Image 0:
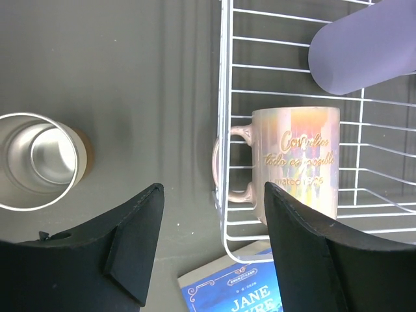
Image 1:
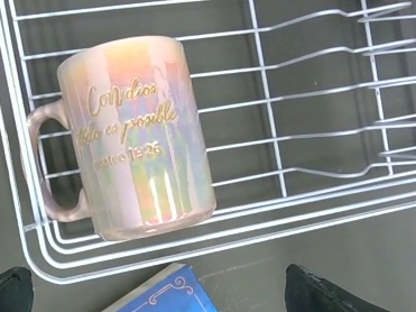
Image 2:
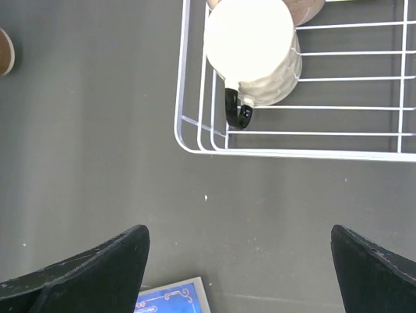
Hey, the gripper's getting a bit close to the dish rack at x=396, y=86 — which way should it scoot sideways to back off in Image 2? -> left
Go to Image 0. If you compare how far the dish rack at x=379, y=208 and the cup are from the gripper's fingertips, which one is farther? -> dish rack
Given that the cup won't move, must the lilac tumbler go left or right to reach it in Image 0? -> left
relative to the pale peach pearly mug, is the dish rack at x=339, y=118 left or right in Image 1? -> right
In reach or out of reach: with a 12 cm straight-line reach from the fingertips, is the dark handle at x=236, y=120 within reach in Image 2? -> nope
